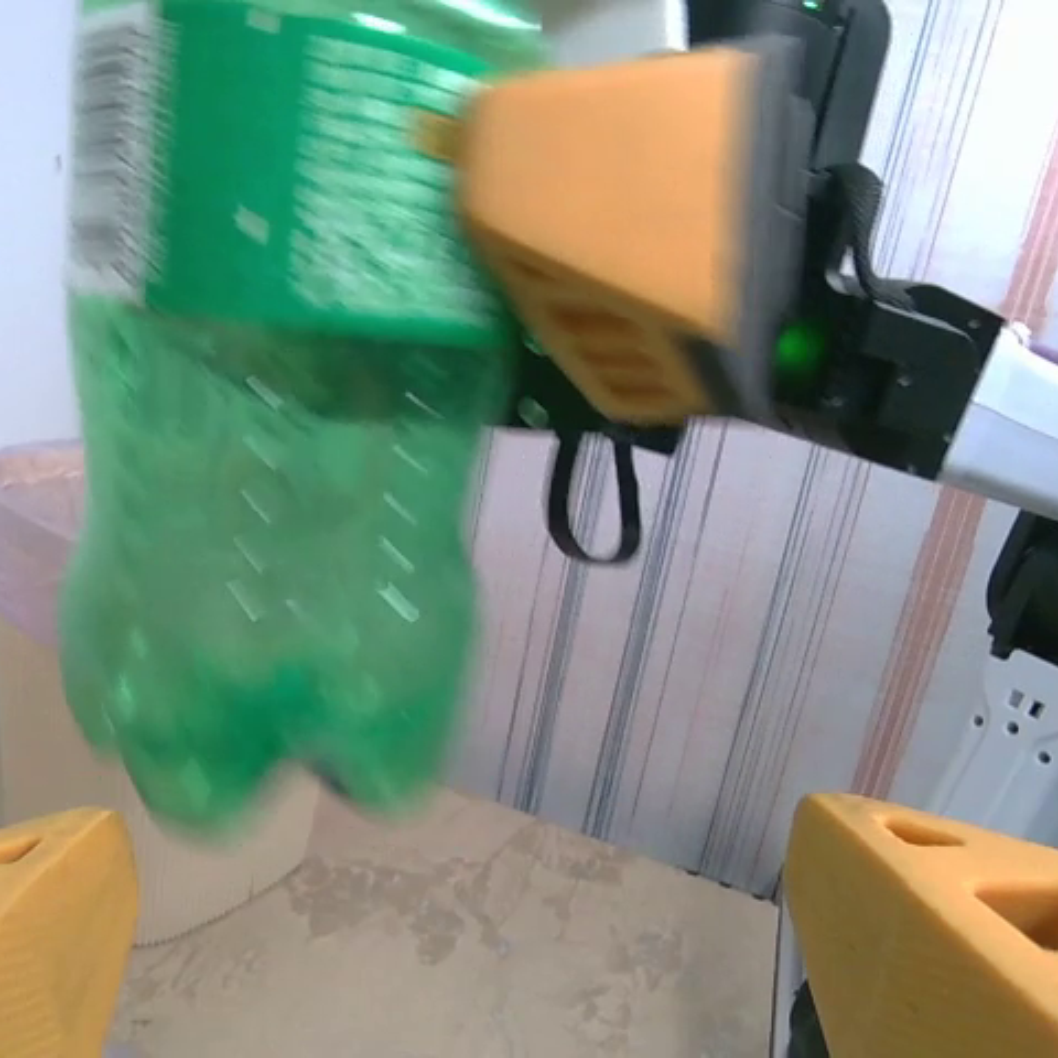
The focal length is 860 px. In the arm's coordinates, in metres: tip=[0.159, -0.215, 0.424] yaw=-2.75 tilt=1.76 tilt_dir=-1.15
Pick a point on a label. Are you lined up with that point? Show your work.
Label: at (265, 175)
Going straight down, the gripper lands: below the picture
Offset right in the picture ≈ -0.033 m
Offset up in the picture ≈ 0.028 m
Picture right, in the arm's axes = (cos(yaw), sin(yaw)) = (cos(-2.75), sin(-2.75)) = (-0.924, -0.382)
Picture up, in the arm's axes = (-sin(yaw), cos(yaw)) = (0.382, -0.924)
Move = offset right · picture right + offset up · picture up = -0.033 · (-0.924, -0.382) + 0.028 · (0.382, -0.924) = (0.041, -0.013) m
New position = tip + move = (0.159, -0.215) + (0.041, -0.013) = (0.200, -0.228) m
Distance to move = √(0.041² + (-0.013)²) = 0.043 m
Lined up (within 0.02 m)? 0.043 ≥ 0.02, so no
